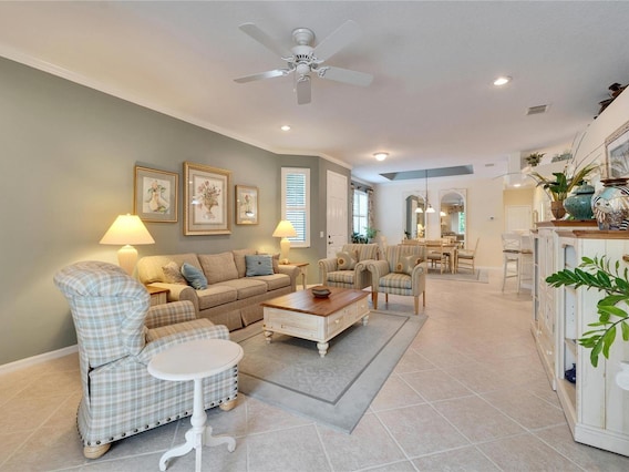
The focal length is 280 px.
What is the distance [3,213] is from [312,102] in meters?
3.33

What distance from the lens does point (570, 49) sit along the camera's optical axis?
8.32ft

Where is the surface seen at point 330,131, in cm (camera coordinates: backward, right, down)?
(-469, 27, -174)

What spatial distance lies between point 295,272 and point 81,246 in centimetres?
276

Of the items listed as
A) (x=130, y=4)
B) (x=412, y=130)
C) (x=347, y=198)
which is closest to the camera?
(x=130, y=4)

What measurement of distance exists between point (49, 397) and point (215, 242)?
8.76 feet

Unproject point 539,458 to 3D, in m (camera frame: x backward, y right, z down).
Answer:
(-1.56, 1.25, 1.23)

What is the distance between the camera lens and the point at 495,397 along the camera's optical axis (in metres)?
2.13

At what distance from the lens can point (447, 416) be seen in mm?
1928

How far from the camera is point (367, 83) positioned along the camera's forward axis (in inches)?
97.8

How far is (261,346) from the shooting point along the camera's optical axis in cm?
305

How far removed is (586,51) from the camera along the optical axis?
257cm

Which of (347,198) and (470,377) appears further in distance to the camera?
(347,198)

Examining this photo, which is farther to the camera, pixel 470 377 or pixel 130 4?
pixel 470 377

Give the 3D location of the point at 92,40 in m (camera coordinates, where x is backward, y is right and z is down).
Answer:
(-2.45, -1.92, -1.69)

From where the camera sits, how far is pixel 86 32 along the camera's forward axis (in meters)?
2.36

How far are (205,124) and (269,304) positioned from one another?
299 centimetres

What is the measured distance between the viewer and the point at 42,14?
2174mm

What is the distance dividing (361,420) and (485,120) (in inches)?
172

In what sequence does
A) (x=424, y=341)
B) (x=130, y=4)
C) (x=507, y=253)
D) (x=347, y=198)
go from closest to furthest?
(x=130, y=4)
(x=424, y=341)
(x=507, y=253)
(x=347, y=198)

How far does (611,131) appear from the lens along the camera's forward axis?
284 cm

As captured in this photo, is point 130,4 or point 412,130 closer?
point 130,4

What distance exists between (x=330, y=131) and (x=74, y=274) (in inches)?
158
